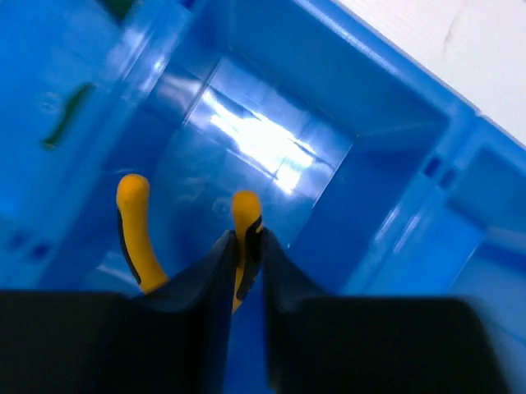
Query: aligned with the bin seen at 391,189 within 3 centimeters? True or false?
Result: false
